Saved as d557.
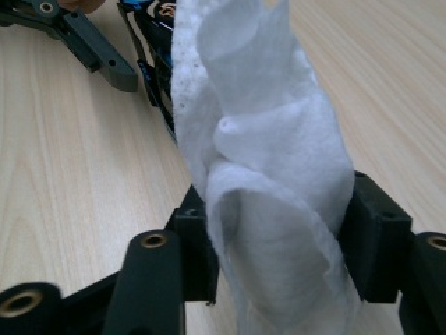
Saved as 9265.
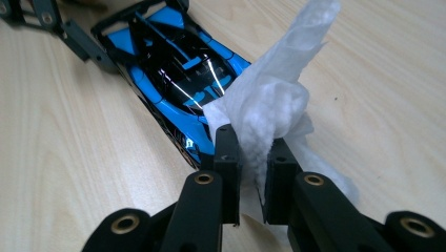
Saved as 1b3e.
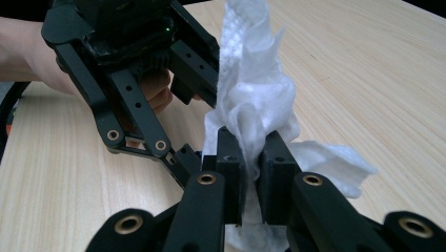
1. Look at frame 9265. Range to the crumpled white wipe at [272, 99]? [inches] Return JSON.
{"answer_in": 3.2}
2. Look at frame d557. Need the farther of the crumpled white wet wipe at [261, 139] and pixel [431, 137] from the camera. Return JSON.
{"answer": "pixel [431, 137]"}
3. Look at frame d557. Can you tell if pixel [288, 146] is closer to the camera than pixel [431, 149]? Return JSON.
{"answer": true}
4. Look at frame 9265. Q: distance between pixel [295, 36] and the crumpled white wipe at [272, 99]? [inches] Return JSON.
{"answer_in": 0.9}
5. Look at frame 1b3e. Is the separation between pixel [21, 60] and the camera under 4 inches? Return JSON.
{"answer": false}
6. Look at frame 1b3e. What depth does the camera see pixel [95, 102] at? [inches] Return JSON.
{"answer_in": 4.3}
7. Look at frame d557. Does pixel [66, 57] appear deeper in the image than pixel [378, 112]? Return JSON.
{"answer": true}
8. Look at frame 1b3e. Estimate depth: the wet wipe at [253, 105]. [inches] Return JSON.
{"answer_in": 3.4}
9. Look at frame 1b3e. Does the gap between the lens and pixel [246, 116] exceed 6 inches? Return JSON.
{"answer": false}
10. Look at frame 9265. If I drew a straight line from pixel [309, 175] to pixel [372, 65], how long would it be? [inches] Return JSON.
{"answer_in": 5.5}
